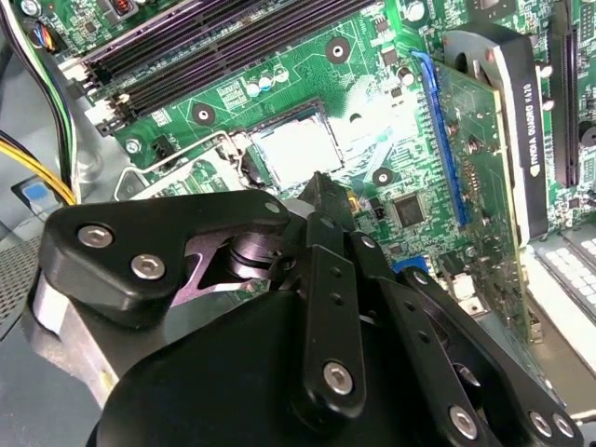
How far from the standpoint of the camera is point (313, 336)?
0.07m

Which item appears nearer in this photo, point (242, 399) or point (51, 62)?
point (242, 399)

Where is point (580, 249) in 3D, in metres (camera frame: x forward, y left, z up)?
(0.227, -0.177, -0.018)

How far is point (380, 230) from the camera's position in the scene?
0.775 feet

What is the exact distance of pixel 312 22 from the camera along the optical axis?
0.17 metres

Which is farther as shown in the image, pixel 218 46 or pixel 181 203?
pixel 218 46

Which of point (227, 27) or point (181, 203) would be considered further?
point (227, 27)

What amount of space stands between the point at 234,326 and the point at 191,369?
1.4cm

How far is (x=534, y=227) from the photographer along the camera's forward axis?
15.1 cm

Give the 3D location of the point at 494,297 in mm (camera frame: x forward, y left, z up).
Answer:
(221, -119, -47)

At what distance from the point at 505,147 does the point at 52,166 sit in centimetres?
23.5

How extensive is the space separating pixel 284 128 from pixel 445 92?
7.9cm

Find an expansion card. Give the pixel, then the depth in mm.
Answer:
(521, 140), 130 mm

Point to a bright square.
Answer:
(296, 150)

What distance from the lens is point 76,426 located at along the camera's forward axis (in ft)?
0.41

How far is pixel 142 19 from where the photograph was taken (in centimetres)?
16.3

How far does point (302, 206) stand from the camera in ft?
0.48

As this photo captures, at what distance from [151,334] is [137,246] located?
0.71 inches

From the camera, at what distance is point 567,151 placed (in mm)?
198
